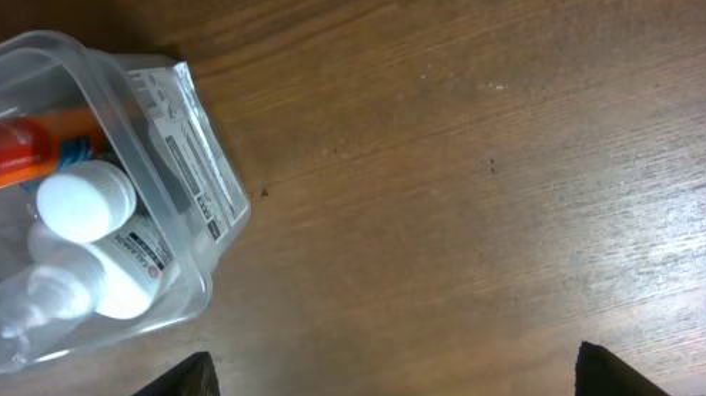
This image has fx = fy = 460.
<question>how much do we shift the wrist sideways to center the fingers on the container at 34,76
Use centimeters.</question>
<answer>left: 15.6</answer>
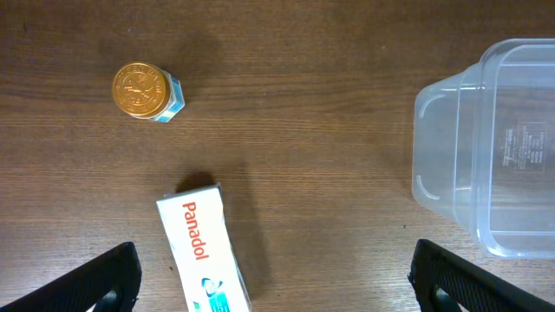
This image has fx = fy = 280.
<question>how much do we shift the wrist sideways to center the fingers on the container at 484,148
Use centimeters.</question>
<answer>right: 12.4</answer>
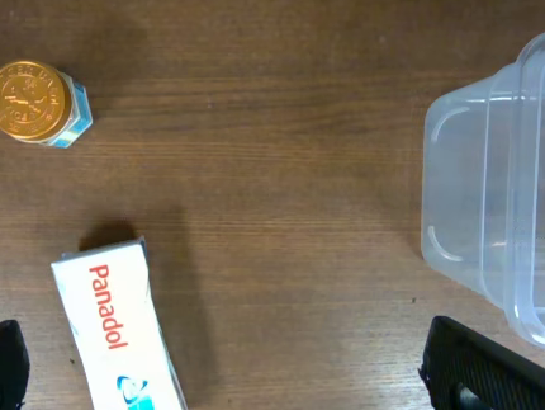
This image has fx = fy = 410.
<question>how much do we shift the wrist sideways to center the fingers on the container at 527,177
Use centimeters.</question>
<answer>right: 12.4</answer>
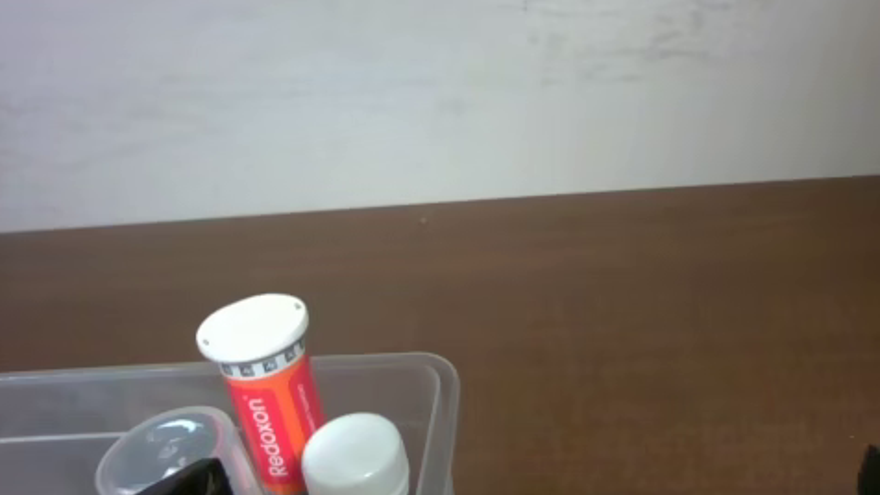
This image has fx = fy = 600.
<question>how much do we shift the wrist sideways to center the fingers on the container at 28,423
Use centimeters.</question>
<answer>left: 21.4</answer>
